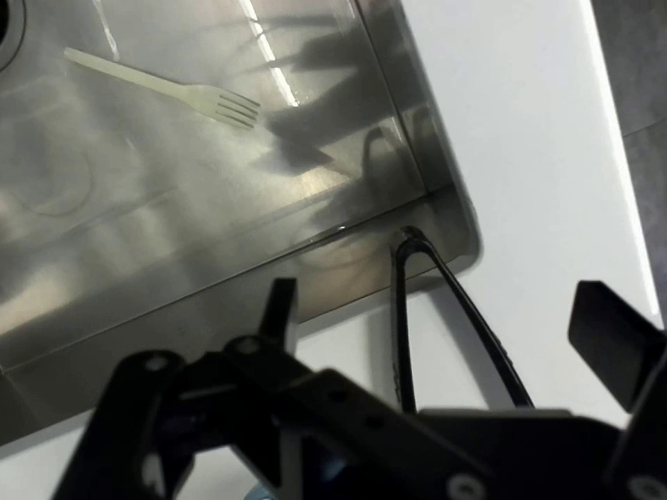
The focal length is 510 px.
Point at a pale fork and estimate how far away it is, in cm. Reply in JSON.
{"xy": [167, 86], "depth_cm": 40.4}
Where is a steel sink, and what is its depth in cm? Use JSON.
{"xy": [98, 173], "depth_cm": 42.8}
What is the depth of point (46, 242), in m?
0.444
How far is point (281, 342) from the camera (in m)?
0.125
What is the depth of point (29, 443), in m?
0.308
